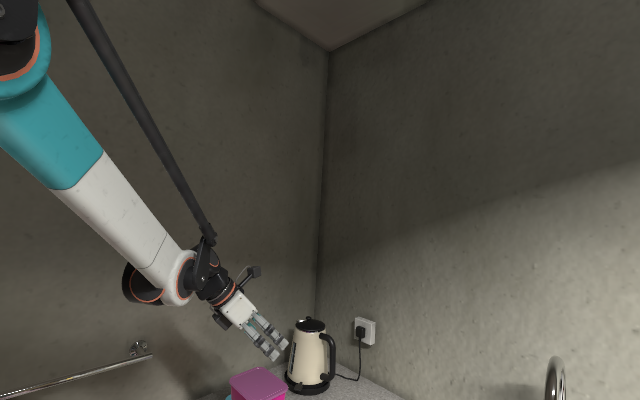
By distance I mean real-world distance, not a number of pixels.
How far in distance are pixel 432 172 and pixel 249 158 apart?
699 mm

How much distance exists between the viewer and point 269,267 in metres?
1.186

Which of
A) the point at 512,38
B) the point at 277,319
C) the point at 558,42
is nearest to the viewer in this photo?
the point at 558,42

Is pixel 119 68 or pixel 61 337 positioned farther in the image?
pixel 61 337

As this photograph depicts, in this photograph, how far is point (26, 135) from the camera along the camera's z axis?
0.717 ft

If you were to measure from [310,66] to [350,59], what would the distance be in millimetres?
194

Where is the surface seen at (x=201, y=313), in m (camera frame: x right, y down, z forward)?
(-0.415, 0.398, 0.983)

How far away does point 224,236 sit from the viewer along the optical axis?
1.044 meters

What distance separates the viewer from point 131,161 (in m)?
0.837

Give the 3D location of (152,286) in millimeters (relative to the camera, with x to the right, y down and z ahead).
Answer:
(-249, 129, 418)

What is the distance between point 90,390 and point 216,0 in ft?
4.264

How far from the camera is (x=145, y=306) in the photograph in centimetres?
86.2

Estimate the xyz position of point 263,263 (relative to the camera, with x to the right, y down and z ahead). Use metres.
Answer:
(-0.235, 0.264, 1.165)

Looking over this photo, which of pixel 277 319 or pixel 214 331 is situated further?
pixel 277 319

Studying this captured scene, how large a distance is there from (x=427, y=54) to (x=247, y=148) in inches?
30.67

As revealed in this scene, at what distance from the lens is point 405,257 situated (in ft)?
3.478

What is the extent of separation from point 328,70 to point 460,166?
0.856m

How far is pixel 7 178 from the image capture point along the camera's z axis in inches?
26.03

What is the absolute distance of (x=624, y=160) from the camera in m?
0.682

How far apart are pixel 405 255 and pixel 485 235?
0.285 m

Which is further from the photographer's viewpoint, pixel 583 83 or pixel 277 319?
pixel 277 319

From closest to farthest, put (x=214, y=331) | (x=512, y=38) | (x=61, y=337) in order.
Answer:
(x=61, y=337) → (x=512, y=38) → (x=214, y=331)

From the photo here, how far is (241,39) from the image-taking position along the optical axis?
1.095 m
